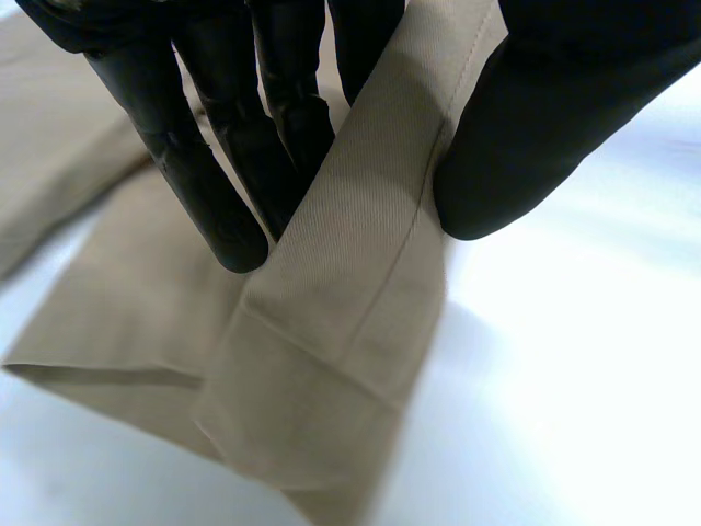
In this image, is the point at x=540, y=439 over 40 cm away from the camera?
Answer: No.
In this image, is the point at x=39, y=253 over 10 cm away from the camera?
Answer: Yes.
In this image, is the point at x=643, y=130 over 10 cm away from the camera?
Answer: Yes.
In this image, is the point at x=163, y=431 over 30 cm away from the camera?
Answer: No.
In this image, is the point at x=571, y=370 over 8 cm away from the camera?
Answer: Yes.
In this image, is the point at x=146, y=456 over 9.2 cm away from the camera?
Answer: Yes.
